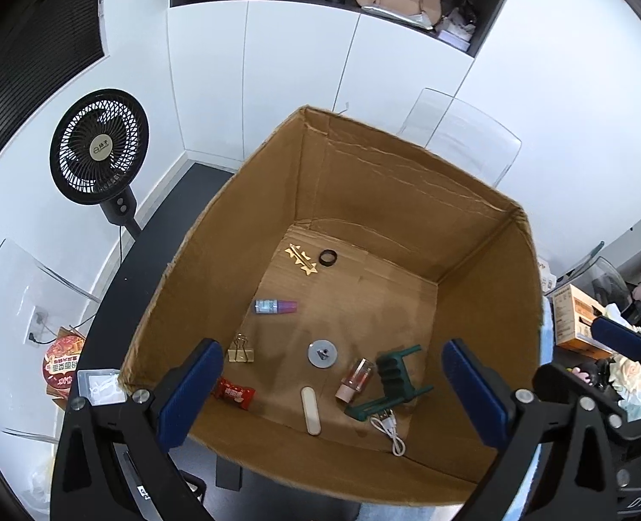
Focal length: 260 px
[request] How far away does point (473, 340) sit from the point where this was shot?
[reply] 0.250 m
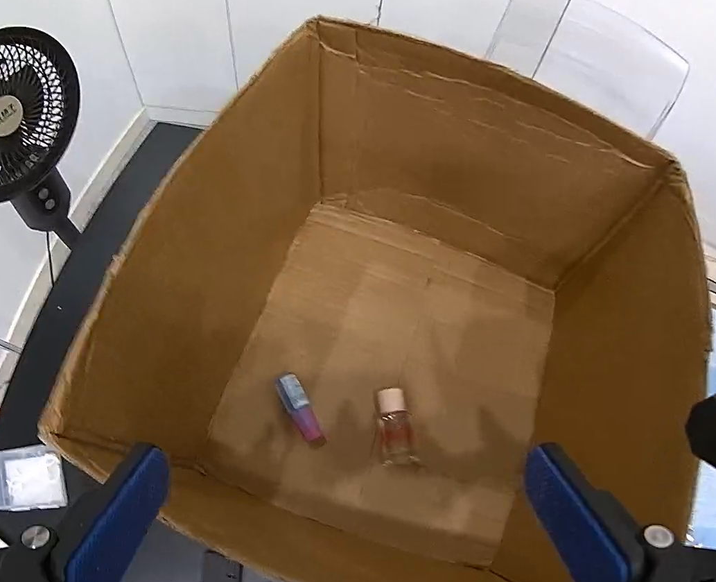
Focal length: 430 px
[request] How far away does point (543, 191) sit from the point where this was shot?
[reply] 0.315 m
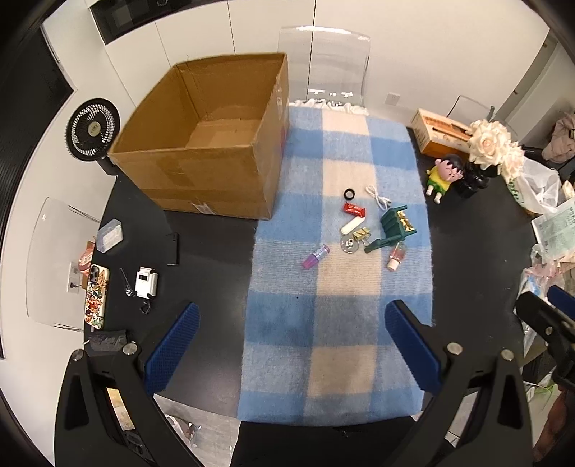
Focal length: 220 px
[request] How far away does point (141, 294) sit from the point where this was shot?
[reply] 0.372 m
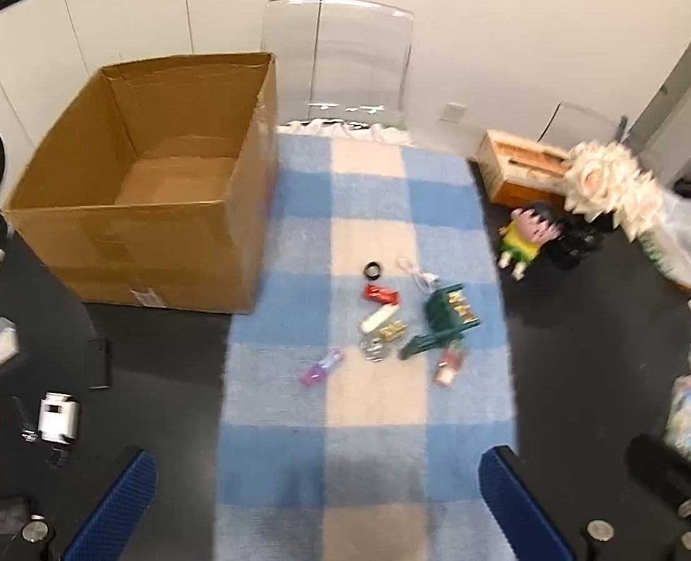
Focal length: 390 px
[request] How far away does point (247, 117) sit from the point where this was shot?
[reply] 0.547 m
